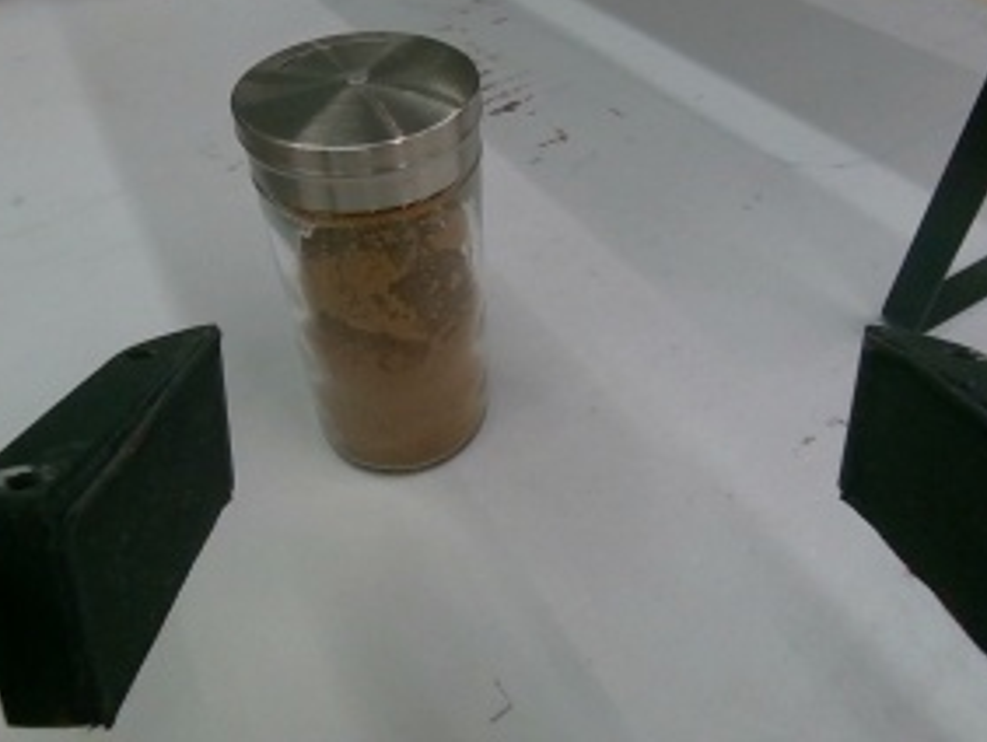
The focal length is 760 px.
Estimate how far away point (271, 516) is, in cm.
19.5
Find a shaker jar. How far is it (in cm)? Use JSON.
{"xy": [358, 103], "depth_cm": 14.3}
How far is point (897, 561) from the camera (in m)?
0.177
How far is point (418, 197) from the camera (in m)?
0.143
